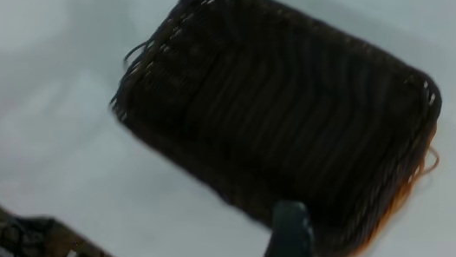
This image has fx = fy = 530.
Operator: The black basket @ [286, 115] length?
Robot: ~32.6 cm
Operator: What's the depth to the brown basket @ [407, 187]?
Robot: ~51.3 cm
Operator: What does the black basket @ [286, 115] measure across?
Robot: ~20.7 cm
Operator: I'd like the distance from the camera to the black basket @ [286, 115].
Robot: ~64.1 cm
